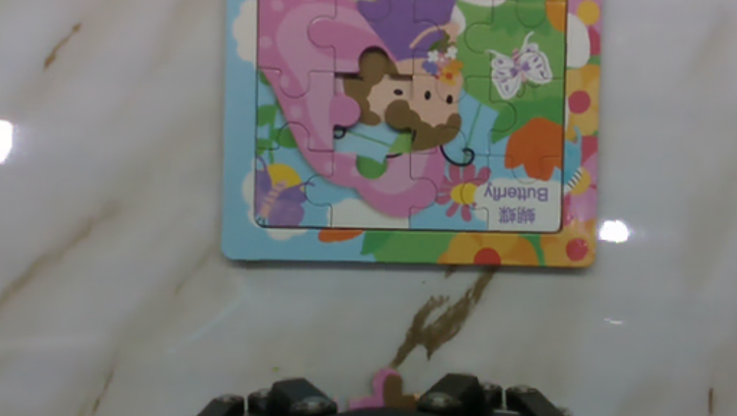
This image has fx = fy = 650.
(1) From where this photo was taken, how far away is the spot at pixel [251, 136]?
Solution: Approx. 25.5 cm.
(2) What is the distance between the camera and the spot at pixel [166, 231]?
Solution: Approx. 25.8 cm.
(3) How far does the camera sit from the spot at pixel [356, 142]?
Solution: Approx. 25.7 cm.
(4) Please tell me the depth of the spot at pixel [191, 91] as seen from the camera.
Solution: Approx. 25.9 cm.
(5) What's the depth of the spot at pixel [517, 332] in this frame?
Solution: Approx. 26.1 cm.
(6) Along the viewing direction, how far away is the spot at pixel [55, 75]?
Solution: Approx. 25.8 cm.
